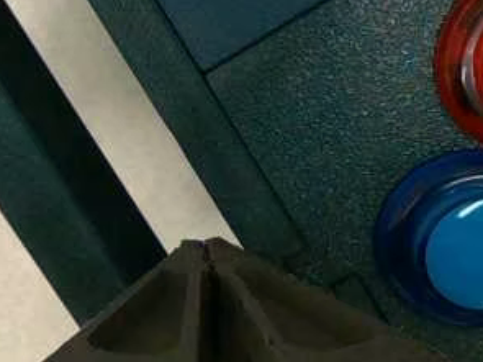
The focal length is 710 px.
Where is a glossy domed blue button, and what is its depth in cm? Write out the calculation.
Pixel: (470, 233)
Endpoints: (471, 151), (471, 323)
Apparent size = 323 - 151 = 172 px
Actual size ≈ 2.9 cm
Depth = focal length · actual size / apparent size = 710 · 2.9 / 172 = 12.0 cm
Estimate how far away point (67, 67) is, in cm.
19.7
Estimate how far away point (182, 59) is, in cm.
11.9
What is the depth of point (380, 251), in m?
0.121
